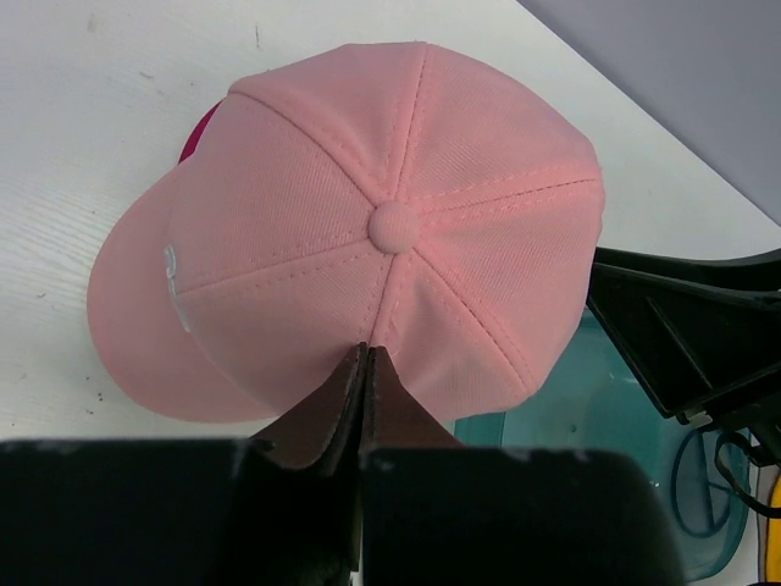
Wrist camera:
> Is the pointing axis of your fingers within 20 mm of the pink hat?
no
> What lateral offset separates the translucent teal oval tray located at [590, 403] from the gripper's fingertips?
right by 218 mm
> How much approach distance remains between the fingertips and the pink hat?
approx. 33 mm
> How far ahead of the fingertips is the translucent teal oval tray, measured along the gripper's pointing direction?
approx. 158 mm
